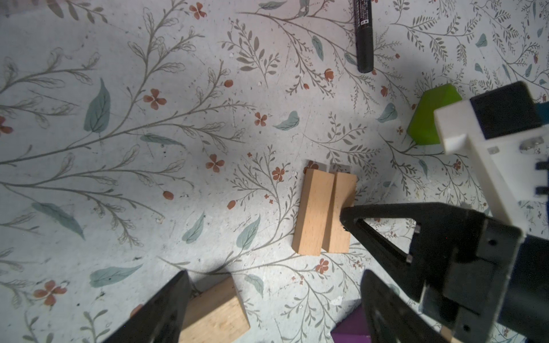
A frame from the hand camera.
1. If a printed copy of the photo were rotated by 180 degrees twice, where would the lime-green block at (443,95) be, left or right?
Right.
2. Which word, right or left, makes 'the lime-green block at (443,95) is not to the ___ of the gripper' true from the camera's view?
Left.
